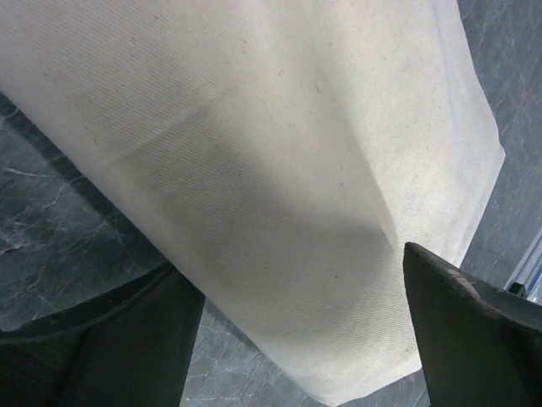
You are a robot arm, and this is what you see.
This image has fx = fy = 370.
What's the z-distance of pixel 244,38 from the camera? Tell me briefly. Estimated at 11.4 cm.
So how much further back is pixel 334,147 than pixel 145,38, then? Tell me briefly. Something like 3.6 cm.
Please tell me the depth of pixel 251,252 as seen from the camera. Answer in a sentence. Its depth is about 12.9 cm.
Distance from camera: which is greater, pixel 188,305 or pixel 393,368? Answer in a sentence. Pixel 393,368 is deeper.
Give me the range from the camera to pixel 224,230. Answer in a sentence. Pixel 224,230 sits about 12.3 cm away.
